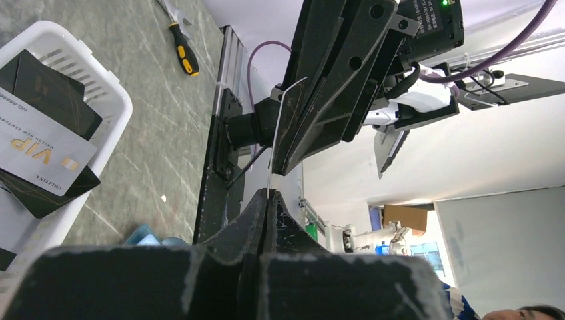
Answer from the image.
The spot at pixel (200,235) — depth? 446 millimetres
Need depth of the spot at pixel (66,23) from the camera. 300 millimetres
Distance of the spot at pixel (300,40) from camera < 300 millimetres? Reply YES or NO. YES
